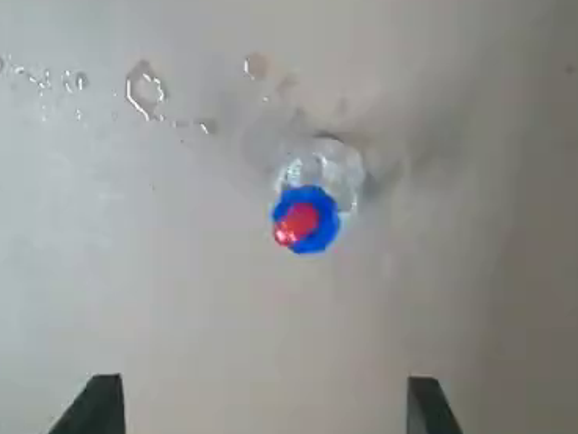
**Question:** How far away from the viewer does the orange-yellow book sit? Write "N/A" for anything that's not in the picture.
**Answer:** N/A

**Question:** From where this photo was taken, how far away is the dropper bottle? Write "N/A" for anything that's not in the picture.
**Answer:** approx. 12.3 inches

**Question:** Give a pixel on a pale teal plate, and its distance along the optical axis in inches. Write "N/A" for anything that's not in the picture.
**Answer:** N/A

